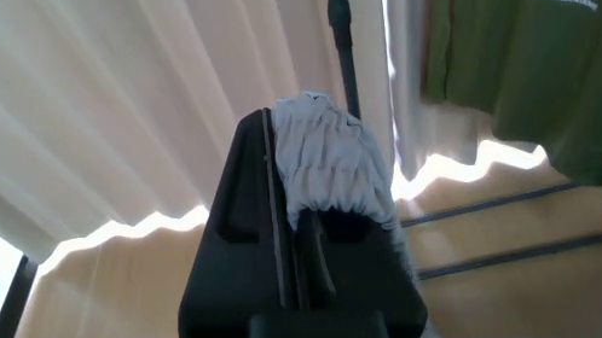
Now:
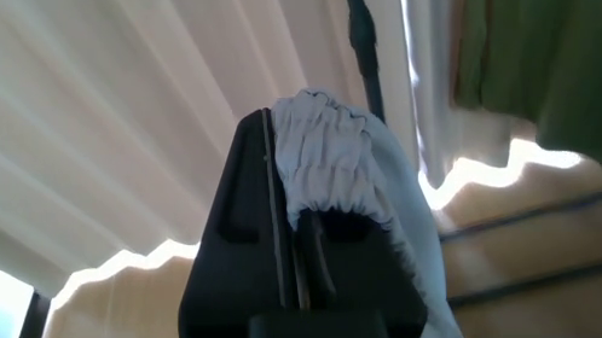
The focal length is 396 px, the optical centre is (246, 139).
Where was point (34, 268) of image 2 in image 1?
[25, 233]
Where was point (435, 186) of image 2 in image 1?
[409, 178]
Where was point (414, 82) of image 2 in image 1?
[391, 76]
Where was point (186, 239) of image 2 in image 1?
[173, 212]
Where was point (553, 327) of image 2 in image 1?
[500, 304]
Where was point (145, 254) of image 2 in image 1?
[133, 224]
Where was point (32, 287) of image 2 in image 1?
[21, 252]
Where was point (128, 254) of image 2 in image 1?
[117, 224]
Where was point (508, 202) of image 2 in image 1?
[472, 193]
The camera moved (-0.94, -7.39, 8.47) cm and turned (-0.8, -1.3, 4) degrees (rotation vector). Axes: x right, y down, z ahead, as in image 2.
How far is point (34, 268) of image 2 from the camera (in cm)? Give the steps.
Same point in image 1: (25, 233)
Lens distortion: small
Corrected for the turn = (25, 233) rotated by (0.8, 1.3, -4) degrees = (44, 241)
Parallax in y = 241 - 268 = -27 px
Pixels from centre = 241 - 139 = 102 px
Depth = (focal length × move down - pixels from centre × move ahead) / parallax = (396 × (-7.39) - 102 × 8.47) / (-27) = (-2926.44 - 863.94) / (-27) = -3790.38 / (-27) = 140.4 cm
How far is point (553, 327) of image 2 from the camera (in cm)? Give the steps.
Same point in image 1: (500, 304)
Lens distortion: small
Corrected for the turn = (500, 304) rotated by (0.8, 1.3, -4) degrees = (522, 281)
Parallax in y = 281 - 327 = -46 px
Pixels from centre = 281 - 139 = 142 px
Depth = (focal length × move down - pixels from centre × move ahead) / parallax = (396 × (-7.39) - 142 × 8.47) / (-46) = (-2926.44 - 1202.74) / (-46) = -4129.18 / (-46) = 89.8 cm
